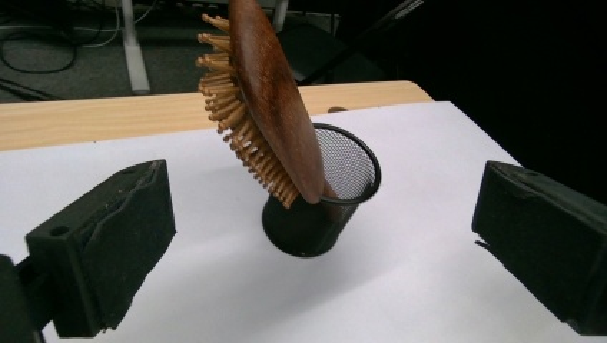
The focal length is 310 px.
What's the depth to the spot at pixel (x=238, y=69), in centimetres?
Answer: Estimated at 12.0 centimetres.
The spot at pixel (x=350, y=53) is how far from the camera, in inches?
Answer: About 30.6 inches.
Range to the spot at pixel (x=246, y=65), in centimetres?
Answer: 12.0 centimetres, roughly.
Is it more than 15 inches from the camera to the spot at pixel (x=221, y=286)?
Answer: No
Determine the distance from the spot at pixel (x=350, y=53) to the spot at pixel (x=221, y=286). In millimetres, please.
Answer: Roughly 674 millimetres.
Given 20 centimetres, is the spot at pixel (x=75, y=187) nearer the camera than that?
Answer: No
